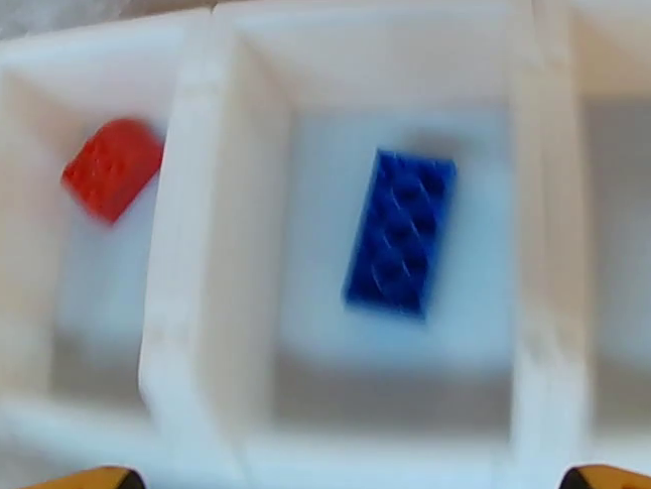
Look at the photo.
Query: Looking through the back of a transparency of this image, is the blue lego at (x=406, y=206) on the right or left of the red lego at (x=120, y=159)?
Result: left
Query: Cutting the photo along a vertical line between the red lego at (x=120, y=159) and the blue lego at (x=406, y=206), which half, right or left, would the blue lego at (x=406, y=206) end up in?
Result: right
